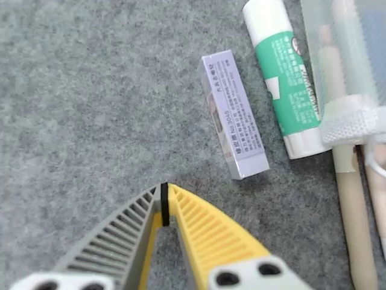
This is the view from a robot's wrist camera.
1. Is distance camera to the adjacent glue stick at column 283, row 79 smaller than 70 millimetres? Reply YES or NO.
NO.
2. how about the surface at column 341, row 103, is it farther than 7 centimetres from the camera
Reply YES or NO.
YES.
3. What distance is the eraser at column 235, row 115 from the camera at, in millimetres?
Around 125 millimetres.
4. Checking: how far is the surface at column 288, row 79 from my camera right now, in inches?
5.0 inches or so.
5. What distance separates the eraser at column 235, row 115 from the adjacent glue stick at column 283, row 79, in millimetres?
They're about 29 millimetres apart.
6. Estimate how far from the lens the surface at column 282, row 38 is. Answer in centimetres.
Approximately 12.9 centimetres.
